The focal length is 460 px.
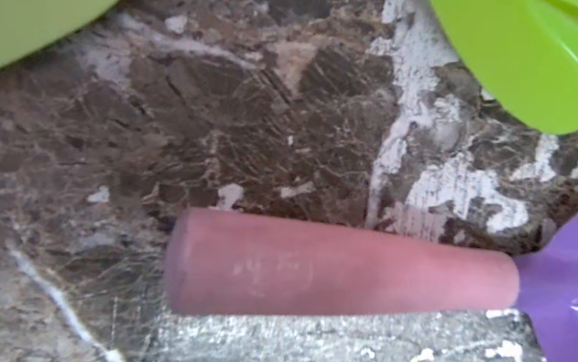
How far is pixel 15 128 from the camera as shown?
0.143 m

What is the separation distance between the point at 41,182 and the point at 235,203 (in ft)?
0.182

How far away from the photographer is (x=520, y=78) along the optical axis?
0.429 feet

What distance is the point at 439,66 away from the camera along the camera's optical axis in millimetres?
140

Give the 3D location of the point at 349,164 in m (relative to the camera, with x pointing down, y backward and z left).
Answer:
(-0.005, -0.145, -0.020)

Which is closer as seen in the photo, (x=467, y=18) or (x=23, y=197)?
(x=467, y=18)

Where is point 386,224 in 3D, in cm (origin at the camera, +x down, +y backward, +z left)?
(1.3, -14.9, -3.3)

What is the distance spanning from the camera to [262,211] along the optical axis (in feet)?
0.485

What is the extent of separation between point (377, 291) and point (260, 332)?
0.160 feet

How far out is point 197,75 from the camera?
0.462 feet

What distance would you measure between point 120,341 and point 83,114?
0.066 m

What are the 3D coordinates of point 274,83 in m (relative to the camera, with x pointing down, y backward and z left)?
(-0.028, -0.141, 0.004)

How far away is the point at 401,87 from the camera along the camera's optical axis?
14.1cm

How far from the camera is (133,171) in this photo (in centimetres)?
14.6

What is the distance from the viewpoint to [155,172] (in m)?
0.146

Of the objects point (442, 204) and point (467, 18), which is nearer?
point (467, 18)

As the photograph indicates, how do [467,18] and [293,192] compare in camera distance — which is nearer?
[467,18]

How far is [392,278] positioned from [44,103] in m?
0.109

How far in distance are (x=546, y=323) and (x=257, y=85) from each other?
121mm

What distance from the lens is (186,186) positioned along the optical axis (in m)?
0.146
